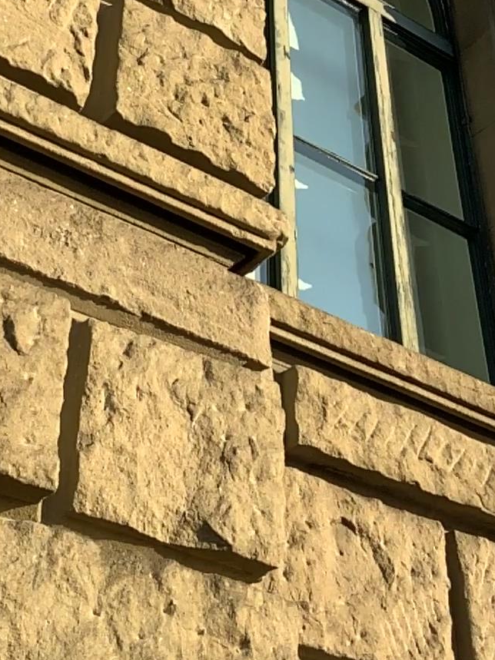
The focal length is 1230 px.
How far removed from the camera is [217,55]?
3.30 metres

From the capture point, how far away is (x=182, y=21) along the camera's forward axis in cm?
328

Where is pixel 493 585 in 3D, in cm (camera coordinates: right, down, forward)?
(68, 70, 353)

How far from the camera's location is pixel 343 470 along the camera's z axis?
3311mm

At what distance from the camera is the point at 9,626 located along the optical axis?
6.99 feet

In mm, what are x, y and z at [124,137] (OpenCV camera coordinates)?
(-296, -464, 2924)

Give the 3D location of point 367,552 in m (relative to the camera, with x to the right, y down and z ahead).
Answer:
(0.31, 0.56, 3.26)

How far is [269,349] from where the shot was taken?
324 cm

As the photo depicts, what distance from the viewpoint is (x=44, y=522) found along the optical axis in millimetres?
2326

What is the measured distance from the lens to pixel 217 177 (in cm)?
308

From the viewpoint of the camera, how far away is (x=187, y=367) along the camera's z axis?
2.72 meters

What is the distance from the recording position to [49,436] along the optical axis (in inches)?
93.2
